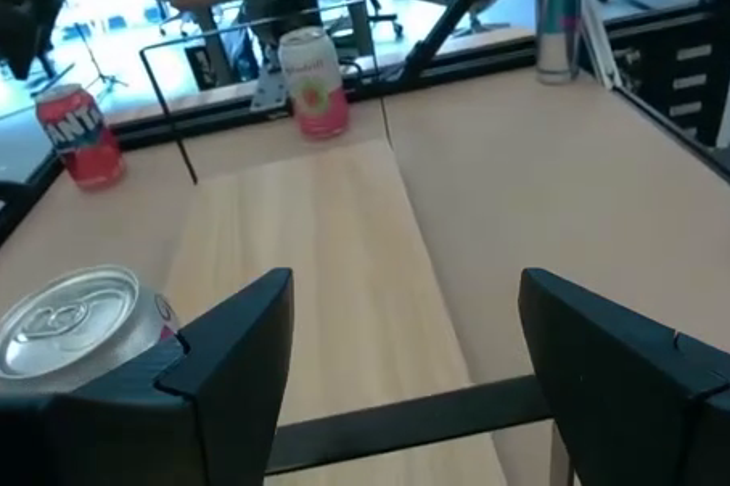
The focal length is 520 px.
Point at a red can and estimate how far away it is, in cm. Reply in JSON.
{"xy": [69, 116], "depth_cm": 61.2}
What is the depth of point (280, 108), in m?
0.721
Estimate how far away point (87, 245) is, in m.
0.554
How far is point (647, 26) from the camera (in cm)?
72.2
